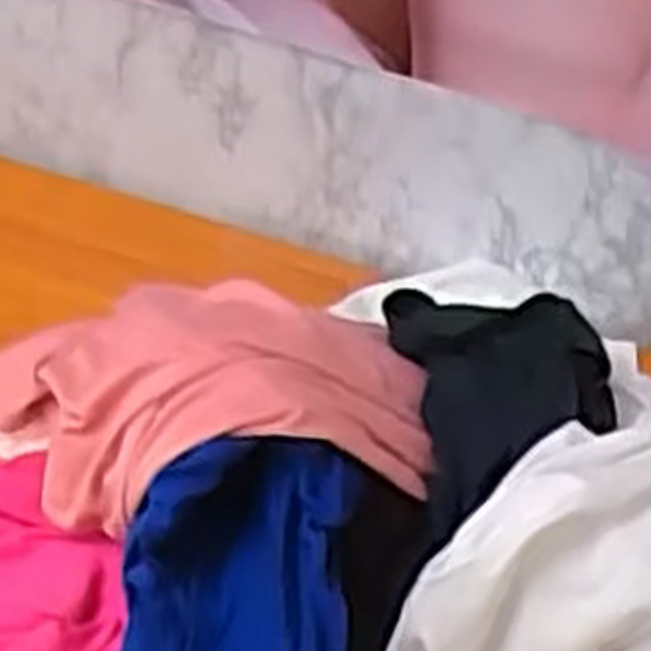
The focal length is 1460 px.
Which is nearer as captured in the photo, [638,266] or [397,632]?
[397,632]

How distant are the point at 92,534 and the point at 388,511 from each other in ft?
0.547

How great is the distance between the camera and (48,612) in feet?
2.570

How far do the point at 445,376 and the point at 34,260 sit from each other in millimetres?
392

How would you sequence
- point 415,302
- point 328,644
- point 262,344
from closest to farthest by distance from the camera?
point 328,644 → point 262,344 → point 415,302

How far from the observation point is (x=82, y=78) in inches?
43.96

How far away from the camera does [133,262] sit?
43.26 inches

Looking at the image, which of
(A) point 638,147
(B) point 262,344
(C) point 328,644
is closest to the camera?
(C) point 328,644

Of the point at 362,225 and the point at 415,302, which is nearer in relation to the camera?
the point at 415,302

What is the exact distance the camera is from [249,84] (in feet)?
3.463

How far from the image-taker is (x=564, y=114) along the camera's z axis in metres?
1.002

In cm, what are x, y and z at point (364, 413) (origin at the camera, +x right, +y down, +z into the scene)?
(2.1, 4.9, 81.6)

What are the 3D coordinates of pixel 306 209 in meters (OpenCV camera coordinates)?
(-0.015, -0.087, 1.108)

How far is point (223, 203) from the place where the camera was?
44.95 inches

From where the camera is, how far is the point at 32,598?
790 millimetres

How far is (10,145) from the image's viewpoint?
1.192 meters

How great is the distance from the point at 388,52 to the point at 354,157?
8.2 centimetres

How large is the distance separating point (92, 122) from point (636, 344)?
1.457ft

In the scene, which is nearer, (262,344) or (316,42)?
(262,344)

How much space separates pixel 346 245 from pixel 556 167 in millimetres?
183

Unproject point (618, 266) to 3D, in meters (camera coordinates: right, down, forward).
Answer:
(0.199, -0.039, 1.023)

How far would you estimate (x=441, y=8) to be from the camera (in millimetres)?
971

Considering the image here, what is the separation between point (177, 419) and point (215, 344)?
1.88 inches
